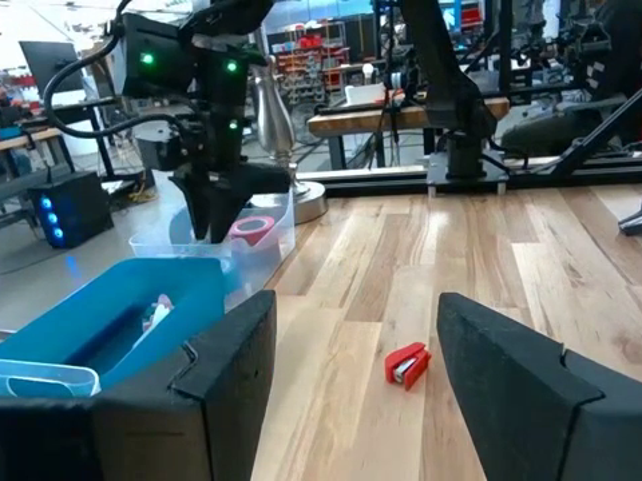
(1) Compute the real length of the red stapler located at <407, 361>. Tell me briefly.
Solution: I'd put the red stapler located at <407, 361> at 43 millimeters.
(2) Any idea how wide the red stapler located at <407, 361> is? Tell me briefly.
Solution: 27 millimeters wide.
